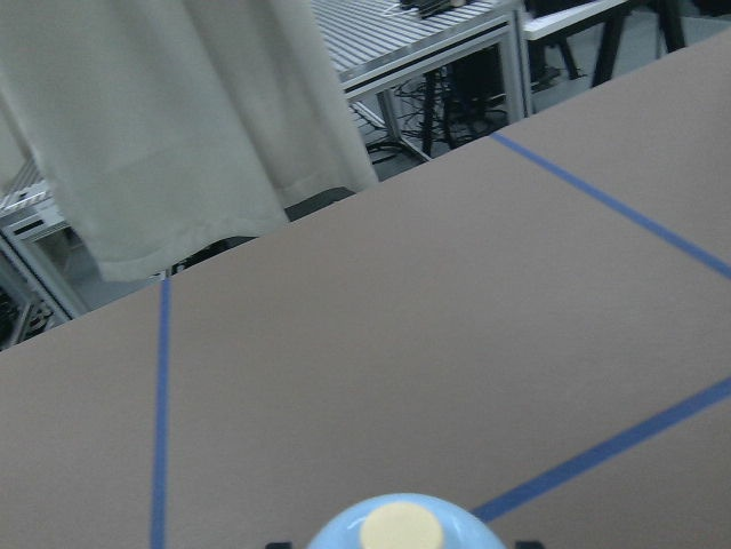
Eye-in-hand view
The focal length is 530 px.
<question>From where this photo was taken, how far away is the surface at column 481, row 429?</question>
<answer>31.9 centimeters</answer>
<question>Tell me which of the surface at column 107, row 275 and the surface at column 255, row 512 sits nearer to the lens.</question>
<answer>The surface at column 255, row 512</answer>
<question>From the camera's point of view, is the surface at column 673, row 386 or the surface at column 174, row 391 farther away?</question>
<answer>The surface at column 174, row 391</answer>
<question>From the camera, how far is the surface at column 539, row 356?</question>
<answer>34.8 centimeters</answer>
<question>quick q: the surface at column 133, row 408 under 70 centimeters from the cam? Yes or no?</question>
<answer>Yes</answer>
